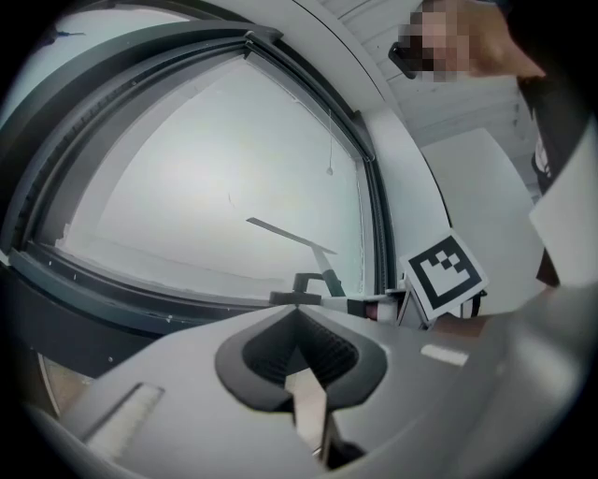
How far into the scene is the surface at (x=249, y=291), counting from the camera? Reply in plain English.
The surface at (x=249, y=291) is at a depth of 216 mm.
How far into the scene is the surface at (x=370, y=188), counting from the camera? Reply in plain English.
The surface at (x=370, y=188) is at a depth of 621 mm.
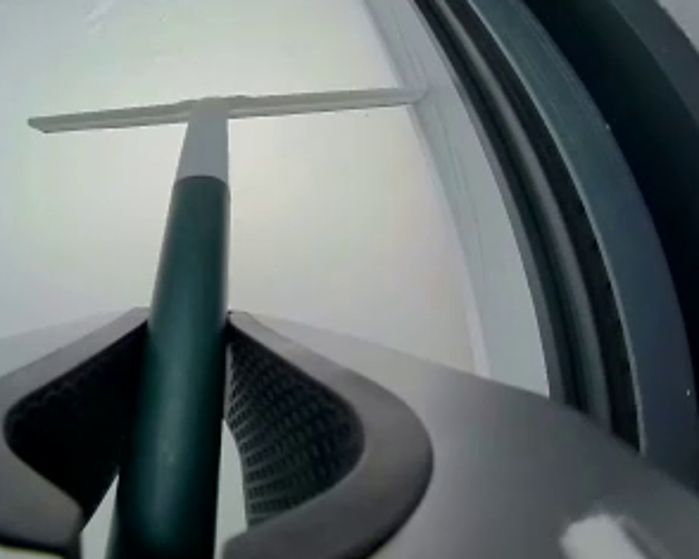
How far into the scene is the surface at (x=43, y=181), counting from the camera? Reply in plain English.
The surface at (x=43, y=181) is at a depth of 162 mm.
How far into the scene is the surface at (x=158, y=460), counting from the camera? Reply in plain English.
The surface at (x=158, y=460) is at a depth of 80 mm.
